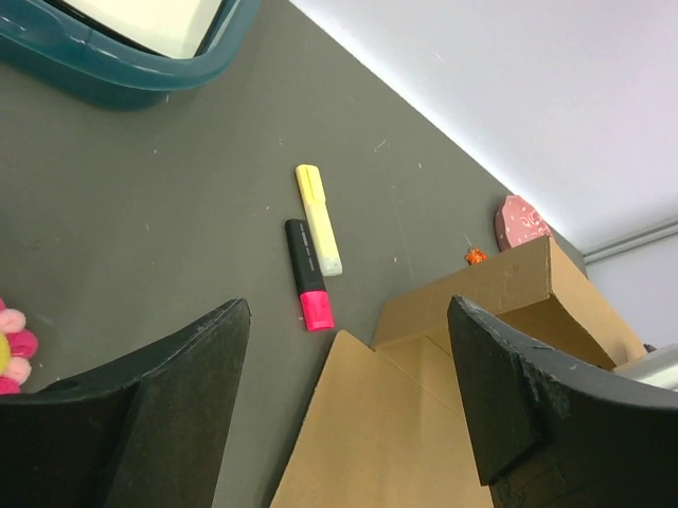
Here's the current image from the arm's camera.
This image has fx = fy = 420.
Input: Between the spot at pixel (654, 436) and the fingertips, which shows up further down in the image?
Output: the spot at pixel (654, 436)
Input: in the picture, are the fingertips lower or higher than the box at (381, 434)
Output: higher
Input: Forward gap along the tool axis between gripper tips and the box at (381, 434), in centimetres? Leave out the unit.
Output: 3.4
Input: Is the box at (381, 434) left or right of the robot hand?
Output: right
